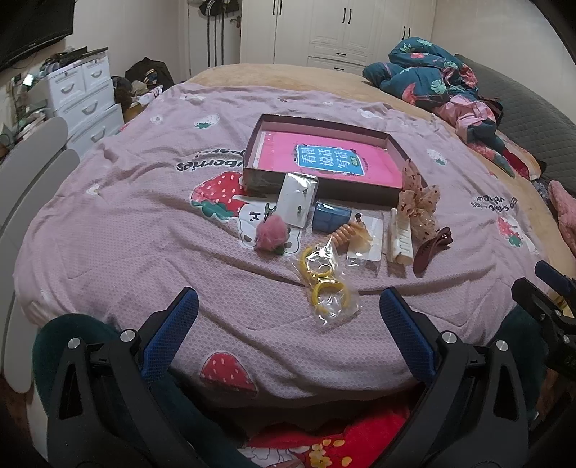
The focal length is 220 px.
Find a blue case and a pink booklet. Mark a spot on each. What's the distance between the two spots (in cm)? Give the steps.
Blue case: at (330, 217), depth ~ 25.6 cm
Pink booklet: at (325, 158), depth ~ 39.1 cm
Offset in the image plane ~ 11.8 cm
Depth offset = 39.1 - 25.6 = 13.5 cm
Straight-line distance = sqrt(offset in the image plane**2 + depth offset**2) = sqrt(11.8**2 + 13.5**2) = 17.9 cm
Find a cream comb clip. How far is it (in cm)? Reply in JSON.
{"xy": [398, 242], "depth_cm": 23.6}
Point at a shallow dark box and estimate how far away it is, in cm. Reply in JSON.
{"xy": [325, 187], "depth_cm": 30.4}
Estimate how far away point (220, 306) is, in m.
0.198
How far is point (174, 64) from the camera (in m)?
2.132
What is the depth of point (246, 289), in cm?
21.1
